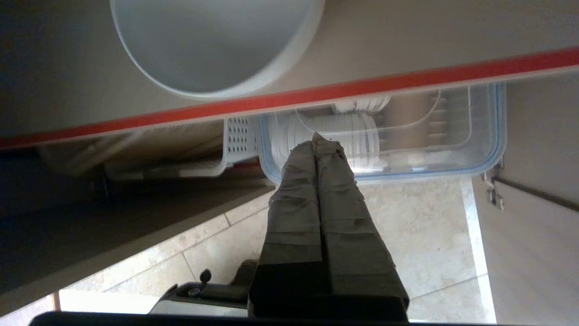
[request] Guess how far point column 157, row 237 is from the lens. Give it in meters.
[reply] 0.313
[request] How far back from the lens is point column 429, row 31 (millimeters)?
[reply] 173
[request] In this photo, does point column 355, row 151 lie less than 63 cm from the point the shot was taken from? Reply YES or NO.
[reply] YES
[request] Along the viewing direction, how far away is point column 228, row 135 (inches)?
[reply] 18.1
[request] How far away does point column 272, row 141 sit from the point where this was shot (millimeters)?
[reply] 411
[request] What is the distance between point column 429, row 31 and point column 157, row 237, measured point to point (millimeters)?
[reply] 310
